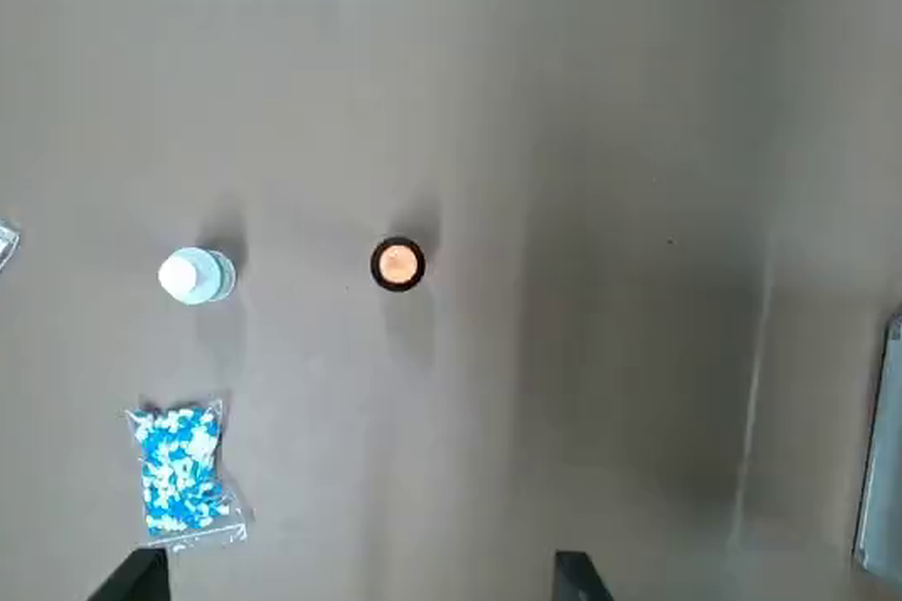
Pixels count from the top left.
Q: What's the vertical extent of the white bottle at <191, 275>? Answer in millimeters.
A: It stands 100 mm high.
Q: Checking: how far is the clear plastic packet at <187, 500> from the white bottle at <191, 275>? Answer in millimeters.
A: Around 226 mm.
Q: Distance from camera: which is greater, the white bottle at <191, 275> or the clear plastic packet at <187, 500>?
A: That would be the clear plastic packet.
